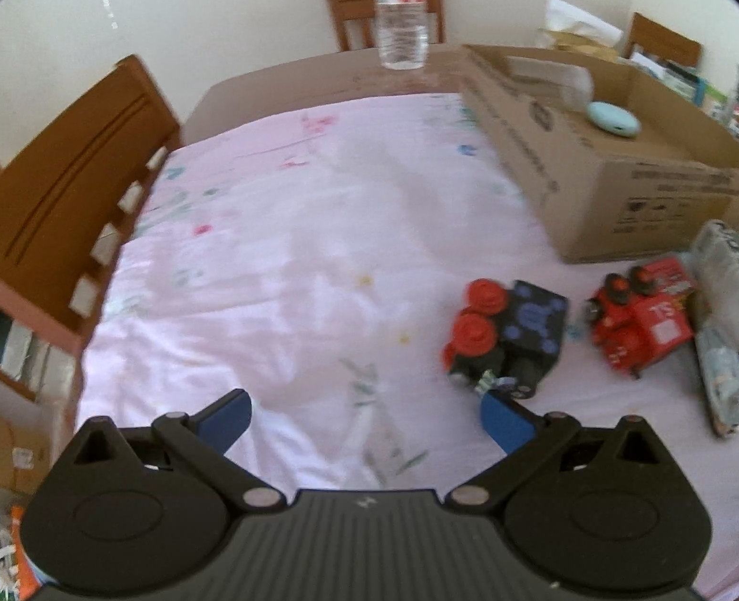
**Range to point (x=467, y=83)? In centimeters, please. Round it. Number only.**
29

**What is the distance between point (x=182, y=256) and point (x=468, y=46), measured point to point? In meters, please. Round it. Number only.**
0.32

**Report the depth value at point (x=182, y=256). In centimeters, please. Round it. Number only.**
22

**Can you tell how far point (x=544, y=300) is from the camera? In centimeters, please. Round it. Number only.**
15

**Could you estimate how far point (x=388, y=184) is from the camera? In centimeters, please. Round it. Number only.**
24

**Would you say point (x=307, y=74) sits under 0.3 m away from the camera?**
No

